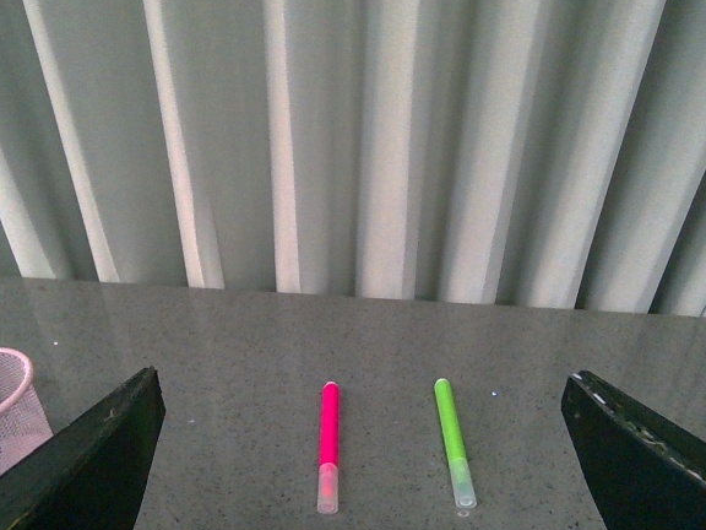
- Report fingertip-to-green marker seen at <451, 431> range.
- About 36.3 cm.
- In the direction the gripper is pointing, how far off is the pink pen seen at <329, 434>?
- About 22.0 cm.
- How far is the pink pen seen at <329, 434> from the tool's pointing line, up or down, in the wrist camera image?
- Down: 26.1 cm.
